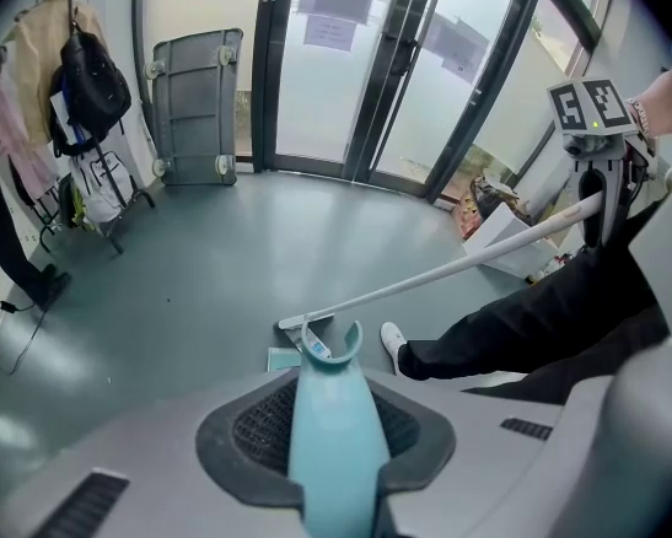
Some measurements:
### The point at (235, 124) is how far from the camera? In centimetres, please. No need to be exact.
About 103 centimetres.

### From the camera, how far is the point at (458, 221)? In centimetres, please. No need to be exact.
About 181 centimetres.

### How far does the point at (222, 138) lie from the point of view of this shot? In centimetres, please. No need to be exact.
About 107 centimetres.

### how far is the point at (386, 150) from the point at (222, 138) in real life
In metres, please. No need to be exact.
About 1.33 metres.

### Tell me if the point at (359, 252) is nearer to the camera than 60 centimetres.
No.

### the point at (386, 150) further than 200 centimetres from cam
No.

